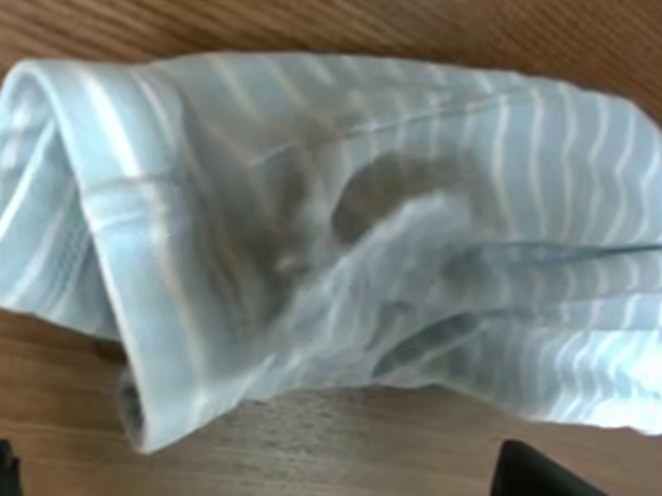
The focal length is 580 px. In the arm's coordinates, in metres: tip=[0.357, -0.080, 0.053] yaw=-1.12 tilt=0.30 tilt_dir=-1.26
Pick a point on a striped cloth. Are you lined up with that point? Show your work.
Striped cloth: at (308, 220)
Going straight down, the gripper lands at: (211, 348)
Error right in the image: about 0.028 m
Error up in the image: about 0.020 m
Image right, in the arm's axes = (cos(yaw), sin(yaw)) = (cos(-1.12), sin(-1.12)) = (0.436, -0.900)
Image up, in the arm's axes = (-sin(yaw), cos(yaw)) = (0.900, 0.436)
Move = error right * image right + error up * image up = 0.028 * (0.436, -0.900) + 0.020 * (0.900, 0.436) = (0.030, -0.016) m
Target = tip + move = (0.357, -0.080) + (0.030, -0.016) = (0.387, -0.096) m
Distance to move = sqrt(0.030^2 + (-0.016)^2) = 0.034 m
Lined up (within 0.02 m)? 0.034 >= 0.02, so no
